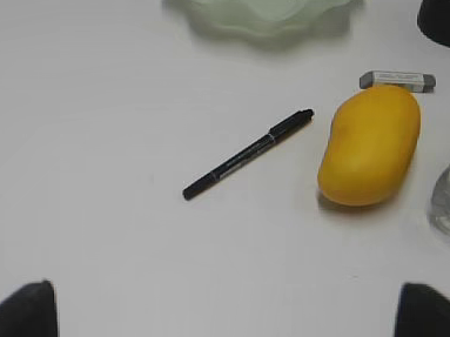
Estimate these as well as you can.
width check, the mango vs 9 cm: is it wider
No
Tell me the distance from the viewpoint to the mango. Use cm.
Approx. 41.4 cm
